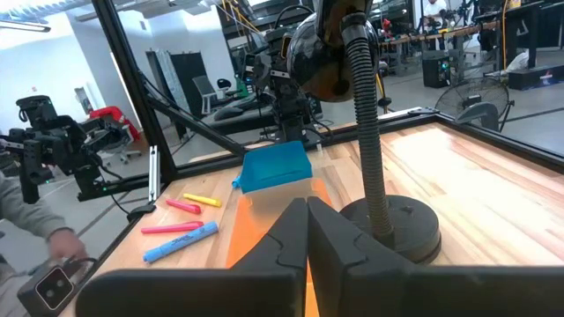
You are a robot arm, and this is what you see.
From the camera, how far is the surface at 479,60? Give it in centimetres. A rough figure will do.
425

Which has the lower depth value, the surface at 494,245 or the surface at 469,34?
surface at 494,245

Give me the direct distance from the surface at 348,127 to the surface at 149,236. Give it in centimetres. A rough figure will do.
56

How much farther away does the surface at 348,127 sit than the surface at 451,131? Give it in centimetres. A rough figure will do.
14

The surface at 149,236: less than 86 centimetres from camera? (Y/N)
Y

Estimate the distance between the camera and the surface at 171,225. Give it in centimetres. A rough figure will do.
53

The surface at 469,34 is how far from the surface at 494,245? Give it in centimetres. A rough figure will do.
502

